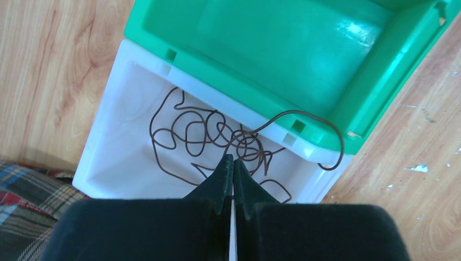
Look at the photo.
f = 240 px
Operator: Is the plaid cloth seen at column 39, row 194 positioned less than 100 mm from the arm's fingertips?
Robot: no
